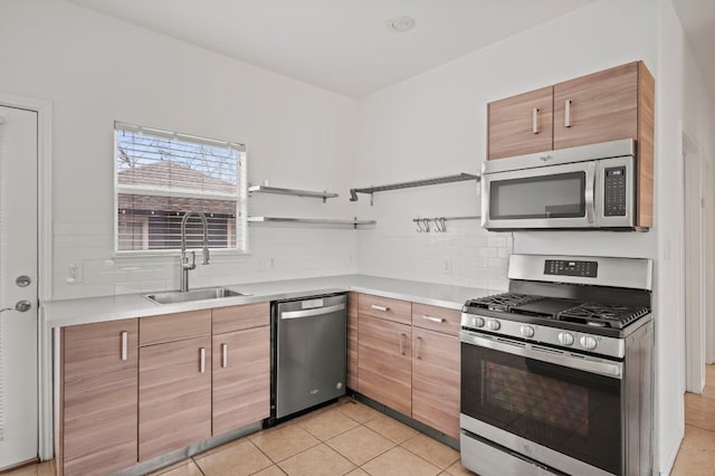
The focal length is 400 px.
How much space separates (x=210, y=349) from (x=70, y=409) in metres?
0.73

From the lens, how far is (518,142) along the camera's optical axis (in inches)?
95.8

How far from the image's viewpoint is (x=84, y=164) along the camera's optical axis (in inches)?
102

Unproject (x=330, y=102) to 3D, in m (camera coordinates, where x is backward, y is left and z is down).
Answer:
(-3.99, 0.27, -1.36)

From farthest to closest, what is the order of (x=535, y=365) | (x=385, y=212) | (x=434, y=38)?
(x=385, y=212)
(x=434, y=38)
(x=535, y=365)

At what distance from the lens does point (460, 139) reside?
10.5 ft

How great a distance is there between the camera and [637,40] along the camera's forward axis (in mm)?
2266

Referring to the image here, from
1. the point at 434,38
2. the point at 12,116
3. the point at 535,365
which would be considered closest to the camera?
the point at 535,365

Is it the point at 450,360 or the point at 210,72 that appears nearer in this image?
the point at 450,360

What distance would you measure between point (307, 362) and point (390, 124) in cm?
230

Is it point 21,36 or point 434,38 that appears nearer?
point 21,36

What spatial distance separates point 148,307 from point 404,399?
1756 mm

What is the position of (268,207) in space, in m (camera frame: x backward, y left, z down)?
(-3.52, 0.78, -0.27)

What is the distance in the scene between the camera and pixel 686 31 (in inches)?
107

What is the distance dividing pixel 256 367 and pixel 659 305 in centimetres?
241

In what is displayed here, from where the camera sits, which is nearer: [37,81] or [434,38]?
[37,81]

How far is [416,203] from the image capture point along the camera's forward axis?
3570 mm

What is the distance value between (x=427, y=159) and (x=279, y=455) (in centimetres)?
251

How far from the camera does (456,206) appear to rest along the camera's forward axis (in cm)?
324

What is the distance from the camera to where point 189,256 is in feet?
9.83

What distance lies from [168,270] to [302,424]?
147 centimetres

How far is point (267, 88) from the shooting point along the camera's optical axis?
349cm

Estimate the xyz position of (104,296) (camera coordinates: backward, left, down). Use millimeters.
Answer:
(-2617, 1660, 385)
